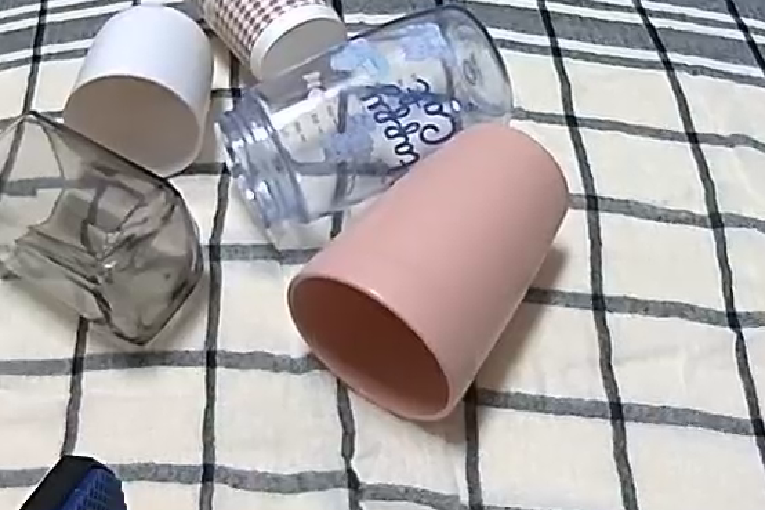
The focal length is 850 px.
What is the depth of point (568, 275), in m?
0.38
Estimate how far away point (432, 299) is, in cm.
28.7
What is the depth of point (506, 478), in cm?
31.5
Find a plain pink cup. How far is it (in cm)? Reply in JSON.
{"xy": [410, 296], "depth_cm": 28.2}
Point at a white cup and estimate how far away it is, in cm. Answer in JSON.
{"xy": [151, 65], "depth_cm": 36.1}
